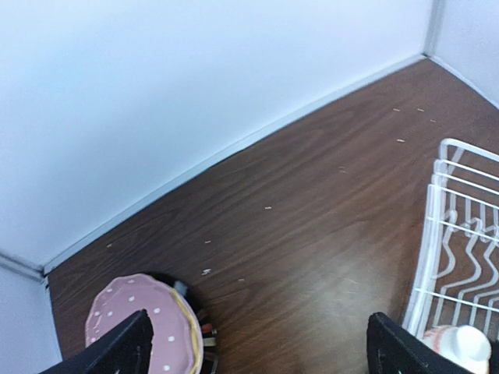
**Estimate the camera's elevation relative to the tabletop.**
37.2 centimetres

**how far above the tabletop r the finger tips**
26.7 centimetres

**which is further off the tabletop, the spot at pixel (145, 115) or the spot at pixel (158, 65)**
the spot at pixel (158, 65)

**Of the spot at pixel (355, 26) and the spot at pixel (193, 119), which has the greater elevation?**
the spot at pixel (355, 26)

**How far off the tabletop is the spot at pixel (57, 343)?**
0.0 centimetres

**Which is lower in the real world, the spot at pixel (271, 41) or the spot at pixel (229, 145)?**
the spot at pixel (229, 145)

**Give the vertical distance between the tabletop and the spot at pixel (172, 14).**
27.3 centimetres

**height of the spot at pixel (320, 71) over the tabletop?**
6.2 centimetres

